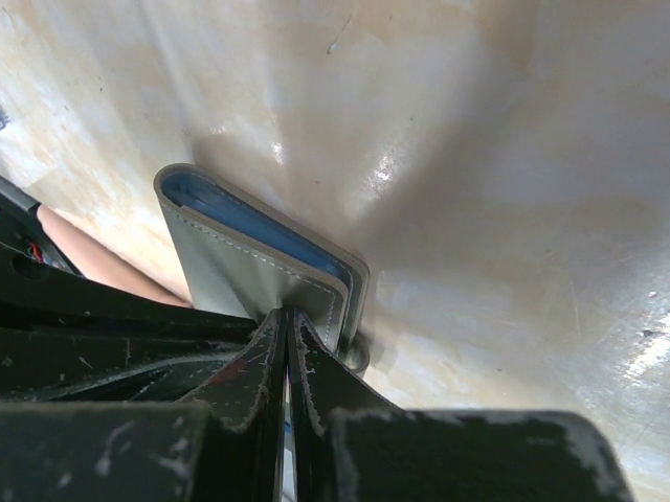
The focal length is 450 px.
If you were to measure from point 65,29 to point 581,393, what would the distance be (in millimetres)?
185

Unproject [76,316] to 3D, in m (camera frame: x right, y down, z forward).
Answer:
(-0.068, 0.017, 0.114)

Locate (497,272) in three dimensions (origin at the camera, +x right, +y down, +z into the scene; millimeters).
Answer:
(35, 5, 101)

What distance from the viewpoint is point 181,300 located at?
282 mm

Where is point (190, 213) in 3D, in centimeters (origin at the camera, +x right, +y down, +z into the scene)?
(-4.6, -1.2, 14.0)

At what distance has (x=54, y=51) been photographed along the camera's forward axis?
0.157 m

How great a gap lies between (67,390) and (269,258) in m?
0.061

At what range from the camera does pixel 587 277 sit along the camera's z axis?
0.287 feet

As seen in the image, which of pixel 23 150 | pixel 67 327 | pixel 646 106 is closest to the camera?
pixel 646 106

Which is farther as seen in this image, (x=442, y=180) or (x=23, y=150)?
(x=23, y=150)

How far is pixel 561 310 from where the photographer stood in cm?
9.7

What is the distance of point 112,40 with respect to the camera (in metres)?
0.129

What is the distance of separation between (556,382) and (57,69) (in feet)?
0.648

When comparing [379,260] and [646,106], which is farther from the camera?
[379,260]

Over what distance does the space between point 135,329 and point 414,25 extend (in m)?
0.107

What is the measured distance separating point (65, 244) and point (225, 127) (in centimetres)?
28.7

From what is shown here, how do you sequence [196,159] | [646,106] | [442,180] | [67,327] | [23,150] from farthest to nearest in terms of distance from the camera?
[23,150] > [196,159] > [67,327] > [442,180] > [646,106]

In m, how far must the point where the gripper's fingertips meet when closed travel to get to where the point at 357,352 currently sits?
0.034

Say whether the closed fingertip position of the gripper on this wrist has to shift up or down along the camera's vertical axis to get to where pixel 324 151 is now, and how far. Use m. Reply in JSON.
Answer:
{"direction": "up", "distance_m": 0.045}

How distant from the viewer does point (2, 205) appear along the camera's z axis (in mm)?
433

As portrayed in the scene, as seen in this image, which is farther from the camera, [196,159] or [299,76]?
[196,159]

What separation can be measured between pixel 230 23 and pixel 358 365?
0.122 meters

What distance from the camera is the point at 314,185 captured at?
0.119m

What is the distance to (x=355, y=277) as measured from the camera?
0.130 metres

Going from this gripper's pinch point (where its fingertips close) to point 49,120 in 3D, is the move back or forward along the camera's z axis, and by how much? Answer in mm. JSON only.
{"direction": "forward", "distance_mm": 63}

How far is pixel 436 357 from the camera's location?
140 millimetres

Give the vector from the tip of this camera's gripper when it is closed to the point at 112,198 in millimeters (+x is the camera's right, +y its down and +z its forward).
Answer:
(-103, -50, 83)
